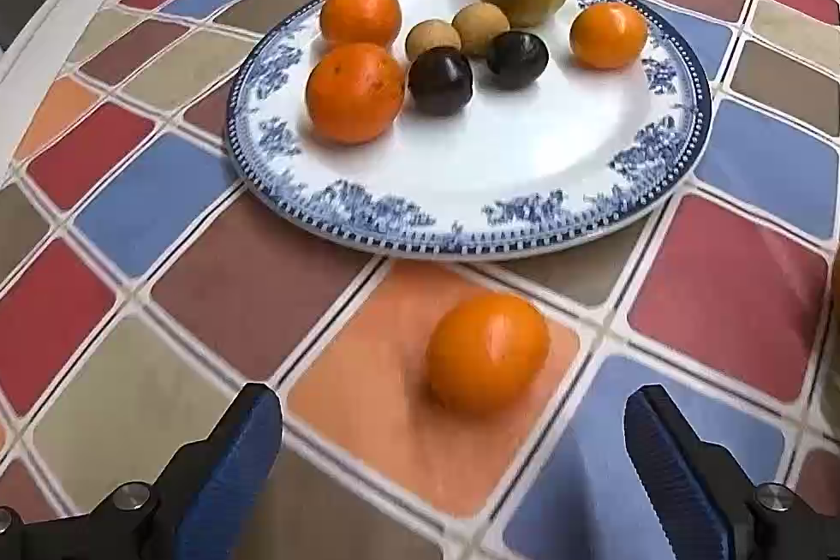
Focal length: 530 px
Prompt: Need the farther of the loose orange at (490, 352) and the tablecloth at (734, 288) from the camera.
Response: The tablecloth, by depth.

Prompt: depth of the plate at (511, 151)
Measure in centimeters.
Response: Roughly 20.3 centimeters from the viewpoint.

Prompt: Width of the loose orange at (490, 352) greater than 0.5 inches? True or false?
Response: true

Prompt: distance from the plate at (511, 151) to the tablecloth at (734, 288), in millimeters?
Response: About 99 millimeters.

